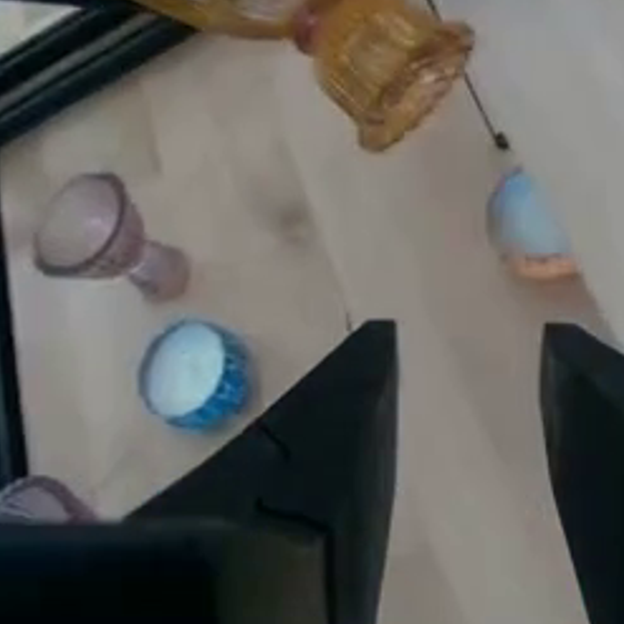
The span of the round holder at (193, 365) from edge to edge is 2.6 inches.
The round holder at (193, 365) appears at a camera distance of 18.5 inches.
